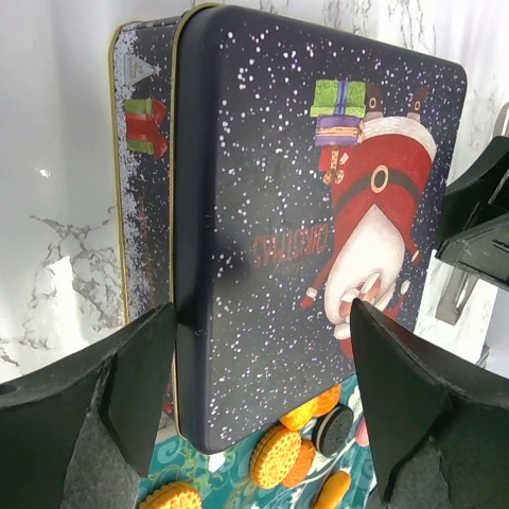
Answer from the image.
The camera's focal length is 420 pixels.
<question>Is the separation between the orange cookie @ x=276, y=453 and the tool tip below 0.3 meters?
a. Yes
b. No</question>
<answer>a</answer>
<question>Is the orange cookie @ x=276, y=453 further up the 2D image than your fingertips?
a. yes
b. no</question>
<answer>b</answer>
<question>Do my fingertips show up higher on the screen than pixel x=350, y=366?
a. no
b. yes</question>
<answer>b</answer>
